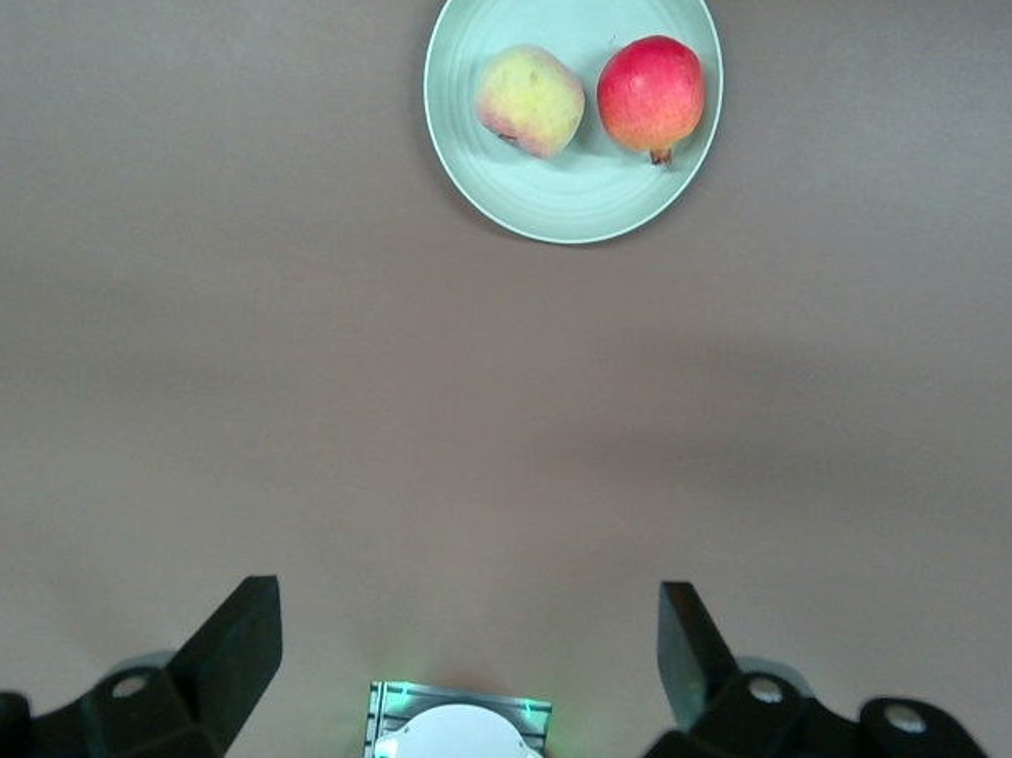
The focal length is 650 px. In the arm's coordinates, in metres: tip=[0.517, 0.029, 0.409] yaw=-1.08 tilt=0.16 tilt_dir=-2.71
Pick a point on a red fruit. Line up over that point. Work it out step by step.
Red fruit: pixel (652, 90)
Spot straight below the gripper: (504, 299)
Error right in the image ≈ 0.106 m
Error up in the image ≈ 0.160 m
Image right, in the arm's axes = (cos(yaw), sin(yaw)) = (cos(-1.08), sin(-1.08)) = (0.471, -0.882)
Image up, in the arm's axes = (-sin(yaw), cos(yaw)) = (0.882, 0.471)
Move = error right × image right + error up × image up = 0.106 × (0.471, -0.882) + 0.160 × (0.882, 0.471) = (0.191, -0.018) m
New position = tip + move = (0.517, 0.029) + (0.191, -0.018) = (0.708, 0.011) m
Length of the move = √(0.191² + (-0.018)²) = 0.192 m
Already lined up (within 0.02 m)? 0.192 ≥ 0.02, so no
